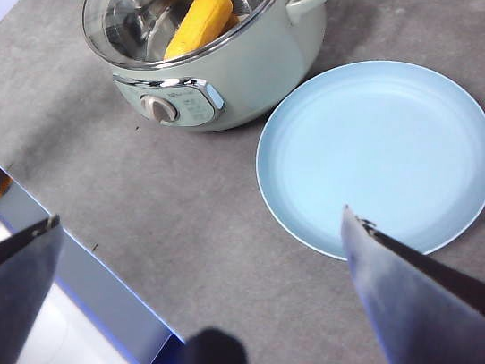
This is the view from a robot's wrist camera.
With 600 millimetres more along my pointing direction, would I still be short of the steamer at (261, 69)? no
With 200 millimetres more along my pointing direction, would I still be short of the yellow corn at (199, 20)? yes
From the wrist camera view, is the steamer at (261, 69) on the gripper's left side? no
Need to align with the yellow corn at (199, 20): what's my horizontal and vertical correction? 7 millimetres to the left, then 43 millimetres up
